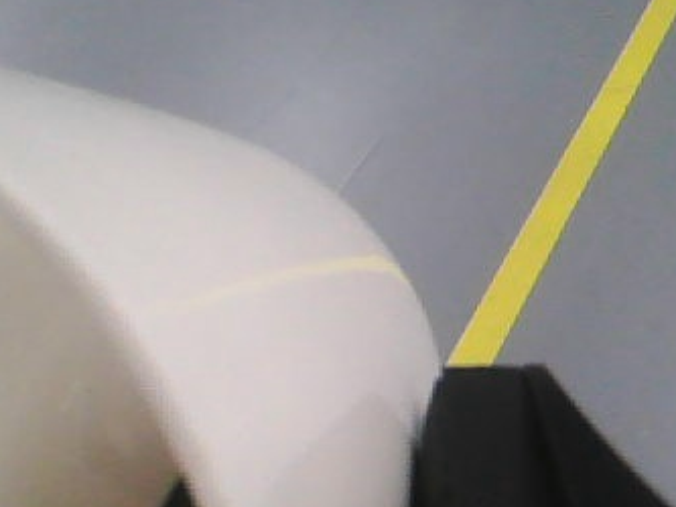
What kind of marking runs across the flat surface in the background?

A straight yellow stripe runs diagonally across it.

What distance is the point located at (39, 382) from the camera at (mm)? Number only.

163

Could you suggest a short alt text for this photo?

Close-up of a smooth, curved white object above a grey surface with a yellow line.

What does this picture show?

It shows a glossy white rounded object very close to the camera, with a dark black shape beside it and a grey surface crossed by a yellow stripe behind them.

